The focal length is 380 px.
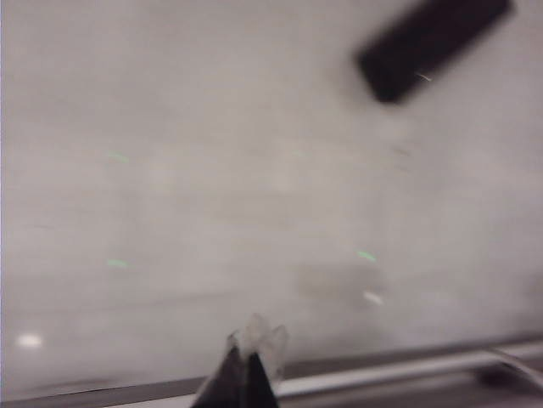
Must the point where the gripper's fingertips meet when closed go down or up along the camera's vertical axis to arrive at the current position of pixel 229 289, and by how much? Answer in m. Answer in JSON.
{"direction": "down", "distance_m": 0.037}

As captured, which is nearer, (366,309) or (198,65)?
(198,65)

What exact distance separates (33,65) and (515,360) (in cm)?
59.6

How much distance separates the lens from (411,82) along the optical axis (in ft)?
0.98

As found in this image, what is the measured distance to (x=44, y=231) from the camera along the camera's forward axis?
278mm

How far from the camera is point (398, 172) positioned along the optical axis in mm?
357

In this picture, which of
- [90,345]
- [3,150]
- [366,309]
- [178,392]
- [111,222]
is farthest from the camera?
[366,309]

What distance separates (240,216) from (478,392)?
0.36 m

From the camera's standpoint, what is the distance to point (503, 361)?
489 millimetres

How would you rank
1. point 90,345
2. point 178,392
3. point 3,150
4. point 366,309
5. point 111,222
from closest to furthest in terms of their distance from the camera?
point 3,150 → point 111,222 → point 90,345 → point 178,392 → point 366,309

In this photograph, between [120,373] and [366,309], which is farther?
[366,309]

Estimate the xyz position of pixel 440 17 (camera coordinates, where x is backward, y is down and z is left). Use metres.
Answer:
(-0.288, -0.140, -0.121)

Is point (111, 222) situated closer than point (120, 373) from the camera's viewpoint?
Yes

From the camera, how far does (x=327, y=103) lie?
311mm

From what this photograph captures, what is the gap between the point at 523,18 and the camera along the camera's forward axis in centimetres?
34.0

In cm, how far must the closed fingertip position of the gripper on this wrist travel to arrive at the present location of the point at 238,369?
0.8

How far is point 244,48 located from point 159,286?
19.9 cm

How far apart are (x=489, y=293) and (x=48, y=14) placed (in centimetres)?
50.4

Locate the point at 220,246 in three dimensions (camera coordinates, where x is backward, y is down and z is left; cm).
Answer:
(-32.5, 3.5, 5.0)

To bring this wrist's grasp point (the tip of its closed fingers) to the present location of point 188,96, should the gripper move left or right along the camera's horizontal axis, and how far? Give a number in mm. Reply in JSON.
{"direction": "left", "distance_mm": 55}

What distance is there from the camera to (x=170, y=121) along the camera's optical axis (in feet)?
0.92

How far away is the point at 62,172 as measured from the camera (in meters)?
0.27

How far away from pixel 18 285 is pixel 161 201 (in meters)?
0.12

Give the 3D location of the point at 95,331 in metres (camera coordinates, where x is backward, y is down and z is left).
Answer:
(-0.316, 0.103, 0.149)

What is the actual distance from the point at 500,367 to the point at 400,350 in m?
0.14

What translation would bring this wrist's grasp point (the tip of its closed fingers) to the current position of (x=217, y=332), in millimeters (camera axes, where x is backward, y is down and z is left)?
(-260, 79, 47)

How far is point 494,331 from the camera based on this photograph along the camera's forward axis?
1.613ft
